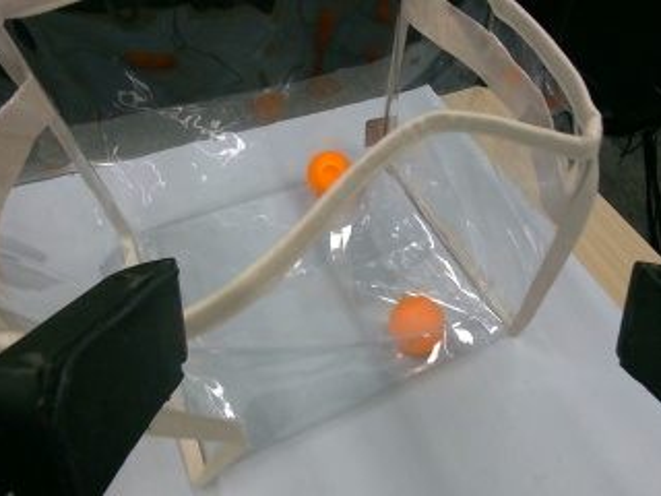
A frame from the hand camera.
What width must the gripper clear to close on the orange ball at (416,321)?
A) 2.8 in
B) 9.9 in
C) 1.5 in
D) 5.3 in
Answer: C)
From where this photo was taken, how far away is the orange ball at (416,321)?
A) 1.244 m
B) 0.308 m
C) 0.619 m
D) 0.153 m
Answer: B)
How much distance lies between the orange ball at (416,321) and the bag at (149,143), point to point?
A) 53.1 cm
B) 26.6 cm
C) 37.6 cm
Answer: B)
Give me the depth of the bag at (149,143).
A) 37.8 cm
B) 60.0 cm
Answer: A)
